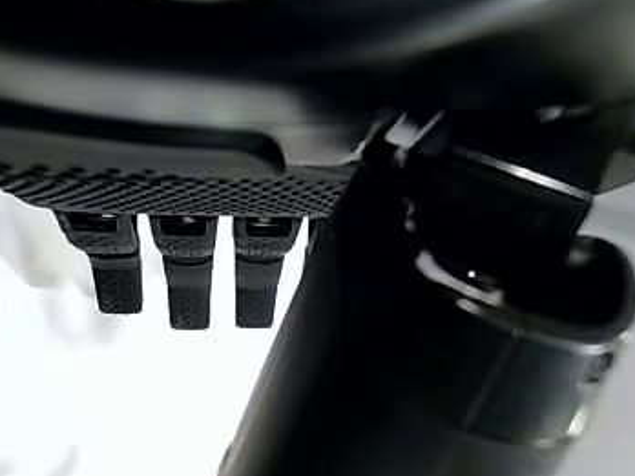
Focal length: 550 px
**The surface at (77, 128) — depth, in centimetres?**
It's roughly 6.5 centimetres from the lens.

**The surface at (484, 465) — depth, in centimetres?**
It's roughly 6.3 centimetres from the lens.

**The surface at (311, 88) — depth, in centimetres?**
It's roughly 5.8 centimetres from the lens.

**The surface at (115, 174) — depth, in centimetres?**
It's roughly 7.9 centimetres from the lens.

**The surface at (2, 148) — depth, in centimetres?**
It's roughly 6.9 centimetres from the lens.

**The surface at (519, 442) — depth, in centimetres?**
It's roughly 6.2 centimetres from the lens.

